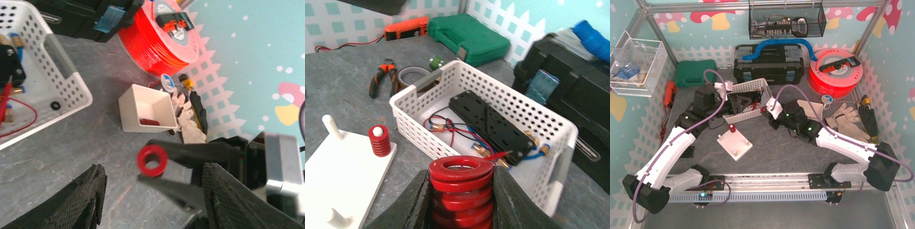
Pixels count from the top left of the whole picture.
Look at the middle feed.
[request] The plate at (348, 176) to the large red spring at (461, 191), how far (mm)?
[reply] Roughly 286 millimeters
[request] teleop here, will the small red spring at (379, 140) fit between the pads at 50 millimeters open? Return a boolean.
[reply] True
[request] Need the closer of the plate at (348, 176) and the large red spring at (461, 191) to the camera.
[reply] The large red spring
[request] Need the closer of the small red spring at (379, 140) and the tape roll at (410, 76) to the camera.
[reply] The small red spring
